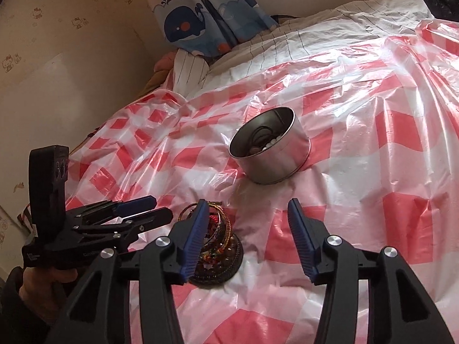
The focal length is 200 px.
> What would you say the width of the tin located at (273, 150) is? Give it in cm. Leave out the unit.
8.8
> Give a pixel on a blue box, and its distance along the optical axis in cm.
no blue box in this image
